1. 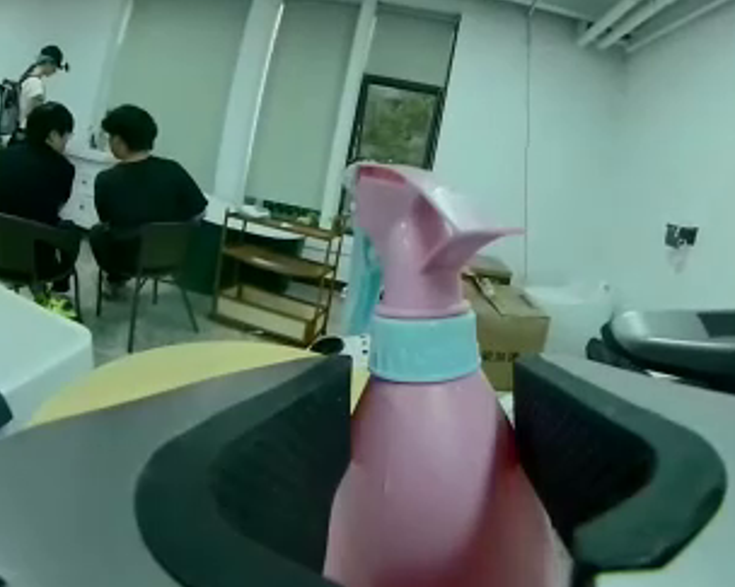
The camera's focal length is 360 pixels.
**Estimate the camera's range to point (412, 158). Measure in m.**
2.90

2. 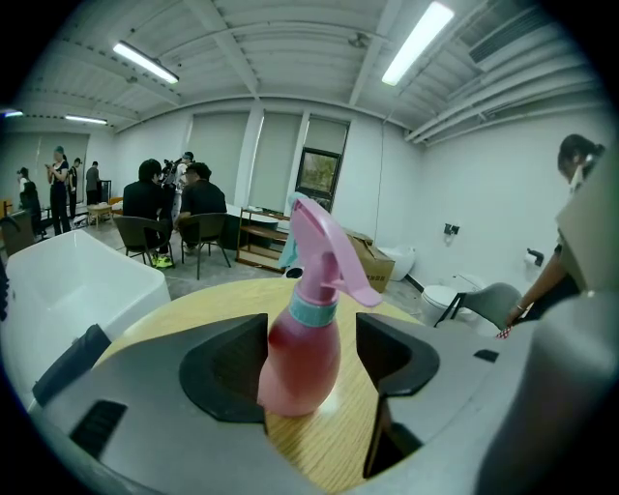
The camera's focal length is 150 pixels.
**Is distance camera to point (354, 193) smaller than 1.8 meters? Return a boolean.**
false

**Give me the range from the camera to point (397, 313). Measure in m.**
0.29

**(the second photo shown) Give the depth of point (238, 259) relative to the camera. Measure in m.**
1.67

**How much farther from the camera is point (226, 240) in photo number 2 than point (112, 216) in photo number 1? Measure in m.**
0.31

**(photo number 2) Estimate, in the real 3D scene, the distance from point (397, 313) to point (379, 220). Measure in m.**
2.50

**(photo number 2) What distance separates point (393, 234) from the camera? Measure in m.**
2.53

